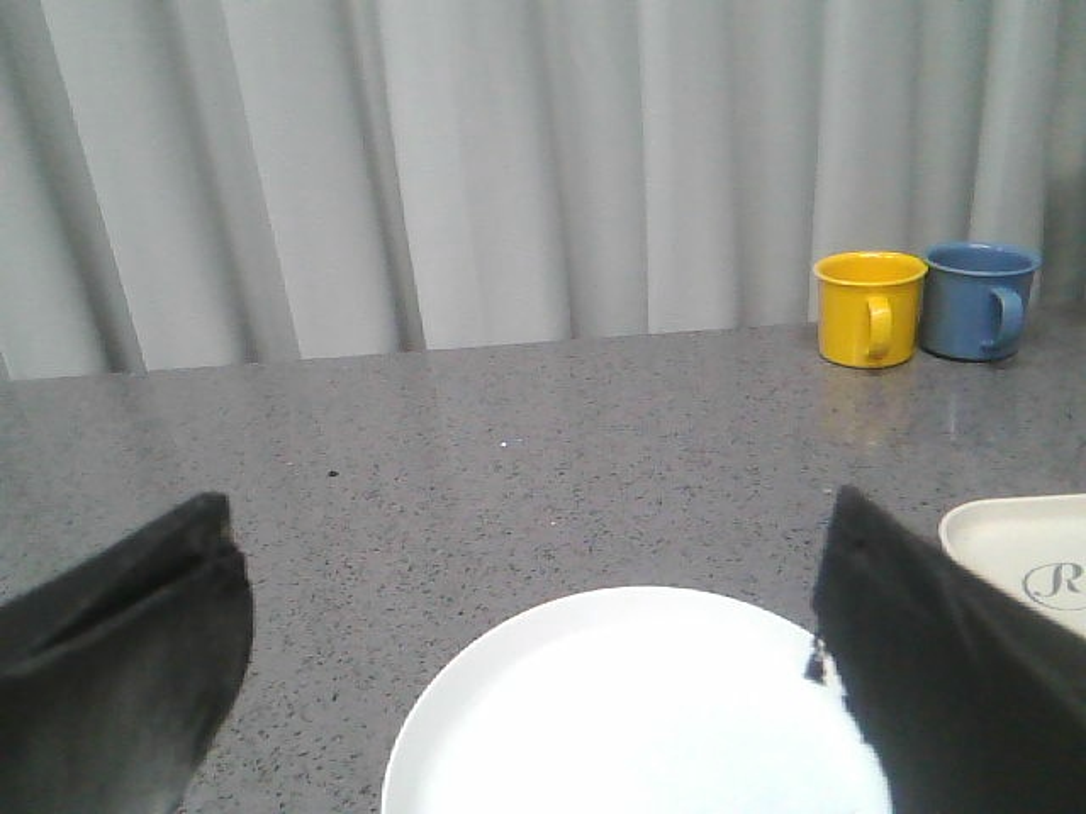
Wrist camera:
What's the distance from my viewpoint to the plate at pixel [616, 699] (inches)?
Depth: 13.7 in.
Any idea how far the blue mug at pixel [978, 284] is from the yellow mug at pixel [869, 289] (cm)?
approx 7.2 cm
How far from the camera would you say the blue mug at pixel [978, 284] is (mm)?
Close to 573 mm.
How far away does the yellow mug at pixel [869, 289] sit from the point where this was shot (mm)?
About 577 mm from the camera.
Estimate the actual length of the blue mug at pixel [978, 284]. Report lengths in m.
Estimated 0.092 m.
